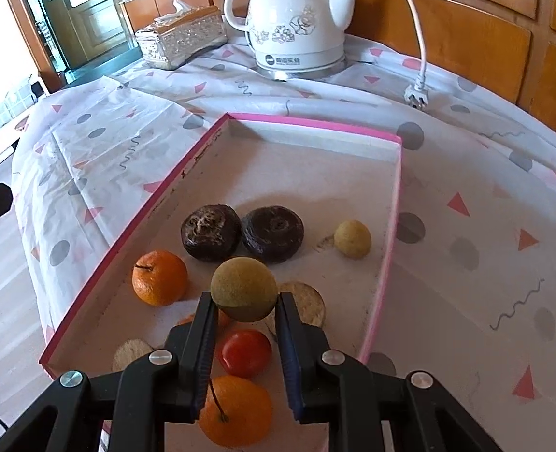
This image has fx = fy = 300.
Which object, the pink tray at (392, 217) or pixel (306, 327), has more distance to the camera?
The pink tray at (392, 217)
Which object, pixel (298, 439) or the table at (494, 271), has more distance to the camera?
The table at (494, 271)
Which object, pixel (210, 436) or pixel (283, 400), has more distance to the camera?
Pixel (283, 400)
Which object, pixel (228, 280) or pixel (349, 108), has more distance to the camera?
Pixel (349, 108)
How far is pixel (55, 52) from where the picture was taken in mm? Roughly is fine.
Approximately 2605 millimetres
Give me the direct distance from the pink tray at (392, 217) to the table at (494, 271). Measure in mm. Roughly is fine.
Approximately 107 millimetres
